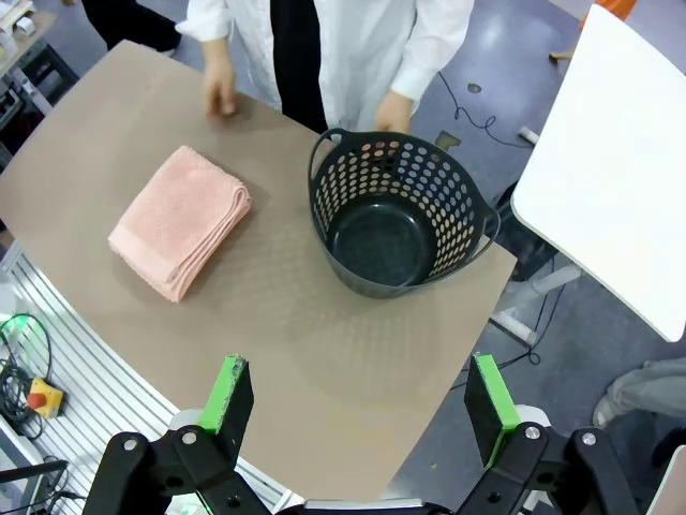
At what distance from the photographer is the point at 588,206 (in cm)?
78.3

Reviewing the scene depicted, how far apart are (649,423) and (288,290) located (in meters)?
2.013

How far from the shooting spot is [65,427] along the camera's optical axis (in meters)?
0.712

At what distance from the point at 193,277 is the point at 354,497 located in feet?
1.569

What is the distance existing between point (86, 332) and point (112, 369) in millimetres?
118

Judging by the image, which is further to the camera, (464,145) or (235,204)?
(464,145)

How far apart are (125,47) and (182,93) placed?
31.8cm

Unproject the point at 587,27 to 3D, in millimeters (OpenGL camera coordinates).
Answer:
(870, 846, -999)

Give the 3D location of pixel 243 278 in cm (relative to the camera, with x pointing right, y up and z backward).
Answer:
(-18.3, -2.5, -69.2)

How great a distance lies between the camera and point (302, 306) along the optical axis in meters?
0.683

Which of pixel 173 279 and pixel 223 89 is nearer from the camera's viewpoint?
pixel 173 279

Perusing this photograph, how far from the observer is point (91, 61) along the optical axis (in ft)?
6.395

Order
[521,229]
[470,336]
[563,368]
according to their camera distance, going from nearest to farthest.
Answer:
[470,336]
[521,229]
[563,368]

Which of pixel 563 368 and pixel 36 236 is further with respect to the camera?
pixel 563 368

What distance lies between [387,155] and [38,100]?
3.637ft

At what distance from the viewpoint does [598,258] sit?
748 millimetres

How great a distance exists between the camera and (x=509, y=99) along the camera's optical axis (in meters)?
1.946

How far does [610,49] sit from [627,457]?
184.3 cm

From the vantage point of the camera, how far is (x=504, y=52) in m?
2.064

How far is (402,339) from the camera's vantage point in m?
0.674

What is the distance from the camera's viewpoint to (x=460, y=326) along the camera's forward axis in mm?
685

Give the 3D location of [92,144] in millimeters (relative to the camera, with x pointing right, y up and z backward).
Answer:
(-604, 288, -762)

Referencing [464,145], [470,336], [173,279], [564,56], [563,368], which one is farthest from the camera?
[564,56]
